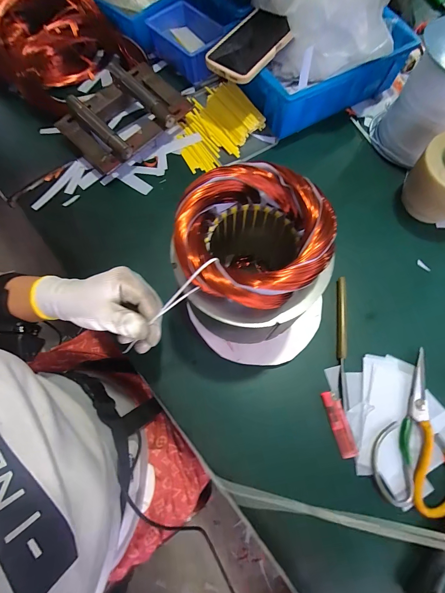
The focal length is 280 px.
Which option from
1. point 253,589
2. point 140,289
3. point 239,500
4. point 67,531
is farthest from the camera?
point 253,589

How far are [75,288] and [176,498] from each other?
42.0cm

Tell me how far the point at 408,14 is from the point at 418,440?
0.869m

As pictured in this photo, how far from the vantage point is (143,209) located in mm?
472

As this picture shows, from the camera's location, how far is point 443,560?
29.6 cm

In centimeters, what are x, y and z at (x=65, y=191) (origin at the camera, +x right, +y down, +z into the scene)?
(-26.8, -17.9, 47.6)

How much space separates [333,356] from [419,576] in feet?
0.787

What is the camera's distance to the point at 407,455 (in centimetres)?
34.2

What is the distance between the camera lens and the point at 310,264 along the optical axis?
0.717 ft

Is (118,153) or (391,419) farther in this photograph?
(118,153)

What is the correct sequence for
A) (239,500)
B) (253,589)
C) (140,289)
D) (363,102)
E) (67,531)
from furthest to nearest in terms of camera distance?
(253,589), (363,102), (239,500), (140,289), (67,531)

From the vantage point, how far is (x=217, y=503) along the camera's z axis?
997 mm

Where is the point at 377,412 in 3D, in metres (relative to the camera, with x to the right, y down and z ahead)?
(0.198, 0.149, 0.357)

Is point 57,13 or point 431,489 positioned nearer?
point 431,489

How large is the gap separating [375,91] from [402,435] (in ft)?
1.942

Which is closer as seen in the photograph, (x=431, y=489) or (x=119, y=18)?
(x=431, y=489)

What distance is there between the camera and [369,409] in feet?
1.178

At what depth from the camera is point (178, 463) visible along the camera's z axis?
0.493 m

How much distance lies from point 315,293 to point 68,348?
1.748ft

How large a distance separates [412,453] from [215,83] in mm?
674

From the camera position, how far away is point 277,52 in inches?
17.76

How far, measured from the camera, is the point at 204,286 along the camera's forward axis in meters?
0.236

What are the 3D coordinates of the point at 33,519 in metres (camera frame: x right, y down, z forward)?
(-0.131, 0.154, 0.193)
